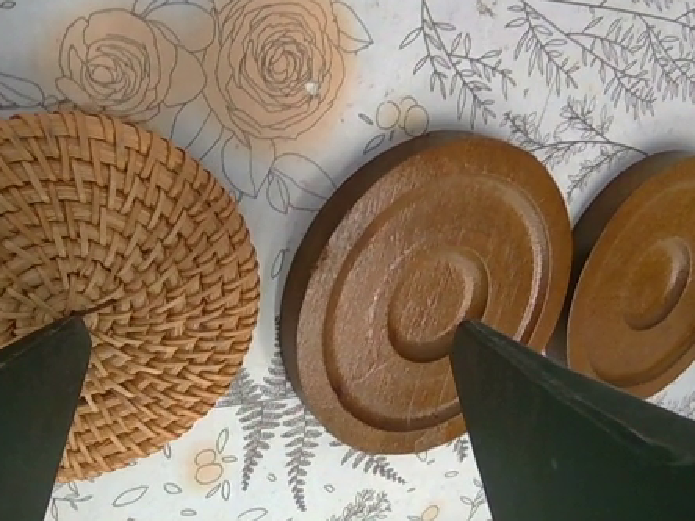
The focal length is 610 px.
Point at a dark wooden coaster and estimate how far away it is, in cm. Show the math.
Location: (446, 230)
Edge pixels: (310, 408), (537, 163)
Size in the image = sqrt((537 - 310)**2 + (408 - 163)**2) = 334 px
Actual size ~ 10.4 cm
Depth = focal length * actual size / size in the image = 610 * 10.4 / 334 = 19.0 cm
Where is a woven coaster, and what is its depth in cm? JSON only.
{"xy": [33, 221], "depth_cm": 14.0}
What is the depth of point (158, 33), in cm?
14.1
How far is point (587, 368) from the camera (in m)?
0.24
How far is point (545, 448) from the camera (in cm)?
9.9
